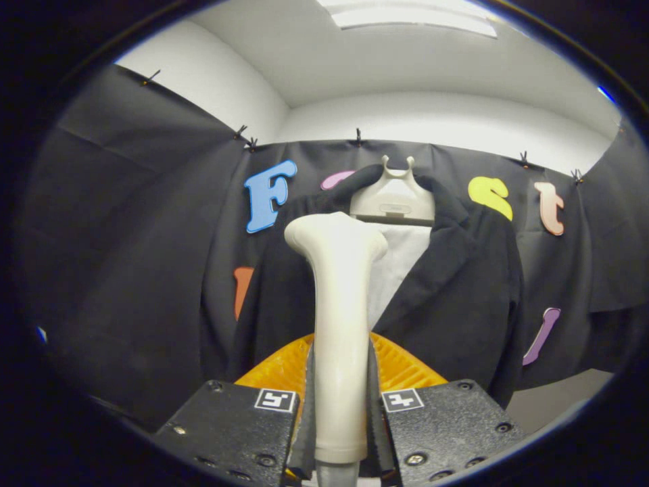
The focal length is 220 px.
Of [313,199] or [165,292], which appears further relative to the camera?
[165,292]

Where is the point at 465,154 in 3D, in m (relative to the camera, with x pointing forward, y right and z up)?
(0.732, 0.608, 0.459)

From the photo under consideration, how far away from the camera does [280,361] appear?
9.7cm

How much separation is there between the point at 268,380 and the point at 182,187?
90.7cm

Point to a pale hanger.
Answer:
(394, 199)

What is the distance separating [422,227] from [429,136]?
98.7 centimetres

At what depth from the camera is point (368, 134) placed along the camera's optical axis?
1.098 m

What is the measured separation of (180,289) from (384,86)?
6.506 ft

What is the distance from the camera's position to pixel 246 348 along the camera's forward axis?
0.937ft

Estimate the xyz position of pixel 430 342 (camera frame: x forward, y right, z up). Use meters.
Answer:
(0.204, 0.120, -0.132)

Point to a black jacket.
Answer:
(460,298)

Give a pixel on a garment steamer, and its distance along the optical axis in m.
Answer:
(339, 325), 0.111 m

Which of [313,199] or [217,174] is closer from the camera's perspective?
[313,199]

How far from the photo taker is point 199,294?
2.613ft

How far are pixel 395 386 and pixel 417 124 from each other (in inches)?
53.55

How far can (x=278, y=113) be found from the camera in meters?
1.610

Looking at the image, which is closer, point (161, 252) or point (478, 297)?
point (478, 297)

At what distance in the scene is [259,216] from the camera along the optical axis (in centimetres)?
88.7

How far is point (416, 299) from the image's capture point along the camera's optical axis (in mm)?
222

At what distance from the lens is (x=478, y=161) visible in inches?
27.55
